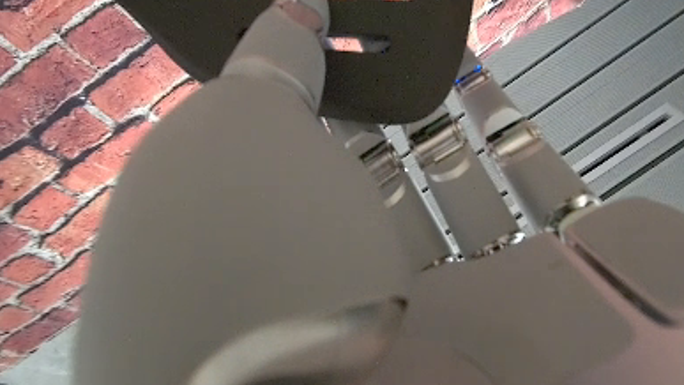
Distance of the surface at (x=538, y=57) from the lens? around 1562 millimeters
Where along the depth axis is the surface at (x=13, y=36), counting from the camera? around 542 millimeters
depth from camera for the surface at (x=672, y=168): around 1149 millimeters
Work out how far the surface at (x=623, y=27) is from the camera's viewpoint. around 1387 millimeters
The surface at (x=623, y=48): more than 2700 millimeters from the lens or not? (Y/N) N
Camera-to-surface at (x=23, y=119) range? around 619 millimeters
